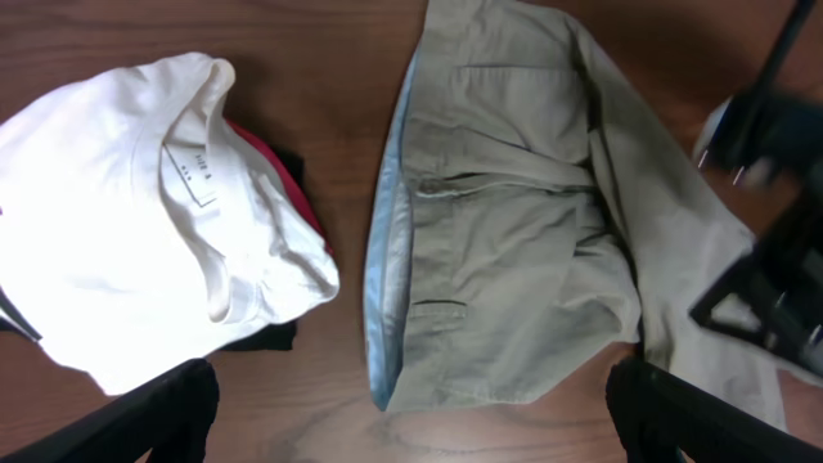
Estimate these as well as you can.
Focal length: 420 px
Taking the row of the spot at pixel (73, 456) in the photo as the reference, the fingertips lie above it.
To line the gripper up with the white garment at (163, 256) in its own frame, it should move 15.8 cm to the left and 5.8 cm down.
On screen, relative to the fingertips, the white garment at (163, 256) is higher.
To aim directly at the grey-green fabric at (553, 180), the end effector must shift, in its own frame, down.
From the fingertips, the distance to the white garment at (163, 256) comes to 23.1 cm.
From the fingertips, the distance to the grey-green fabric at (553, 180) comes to 38.3 cm.
